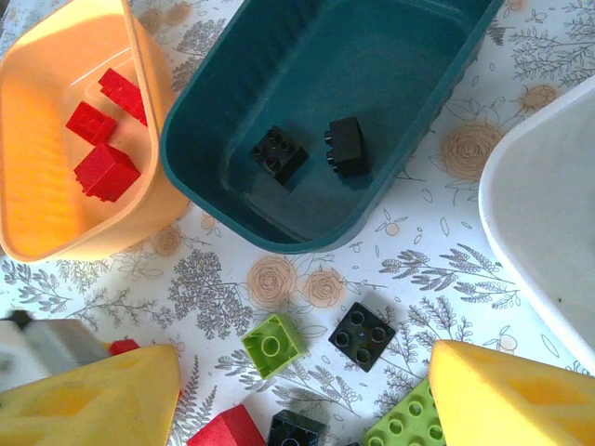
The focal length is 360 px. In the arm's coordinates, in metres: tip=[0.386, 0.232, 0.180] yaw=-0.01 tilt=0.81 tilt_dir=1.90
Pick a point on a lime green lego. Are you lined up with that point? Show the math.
Lime green lego: at (273, 344)
Spot straight below the gripper: (379, 347)
Gap right in the image ≈ -0.072 m
Gap up in the image ≈ 0.002 m
Image right, in the arm's axes = (cos(yaw), sin(yaw)) = (cos(-0.01), sin(-0.01)) = (1.000, -0.010)
Image up, in the arm's axes = (-sin(yaw), cos(yaw)) = (0.010, 1.000)
Move = gap right × image right + gap up × image up = -0.072 × (1.000, -0.010) + 0.002 × (0.010, 1.000) = (-0.072, 0.003) m
New position = tip + move = (0.386, 0.232) + (-0.072, 0.003) = (0.314, 0.235) m
Length of the move = √((-0.072)² + 0.003²) = 0.072 m
Lined up (within 0.02 m)? 0.072 ≥ 0.02, so no
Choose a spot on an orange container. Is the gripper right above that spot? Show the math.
Orange container: at (52, 69)
Spot straight below the gripper: (379, 347)
Gap right in the image ≈ -0.315 m
Gap up in the image ≈ 0.280 m
Image right, in the arm's axes = (cos(yaw), sin(yaw)) = (cos(-0.01), sin(-0.01)) = (1.000, -0.010)
Image up, in the arm's axes = (-sin(yaw), cos(yaw)) = (0.010, 1.000)
Move = gap right × image right + gap up × image up = -0.315 × (1.000, -0.010) + 0.280 × (0.010, 1.000) = (-0.312, 0.283) m
New position = tip + move = (0.386, 0.232) + (-0.312, 0.283) = (0.074, 0.515) m
Length of the move = √((-0.312)² + 0.283²) = 0.421 m
Lined up (within 0.02 m)? 0.421 ≥ 0.02, so no
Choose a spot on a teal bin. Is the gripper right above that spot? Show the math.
Teal bin: at (298, 65)
Spot straight below the gripper: (379, 347)
Gap right in the image ≈ -0.051 m
Gap up in the image ≈ 0.230 m
Image right, in the arm's axes = (cos(yaw), sin(yaw)) = (cos(-0.01), sin(-0.01)) = (1.000, -0.010)
Image up, in the arm's axes = (-sin(yaw), cos(yaw)) = (0.010, 1.000)
Move = gap right × image right + gap up × image up = -0.051 × (1.000, -0.010) + 0.230 × (0.010, 1.000) = (-0.049, 0.231) m
New position = tip + move = (0.386, 0.232) + (-0.049, 0.231) = (0.337, 0.463) m
Length of the move = √((-0.049)² + 0.231²) = 0.236 m
Lined up (within 0.02 m)? 0.236 ≥ 0.02, so no
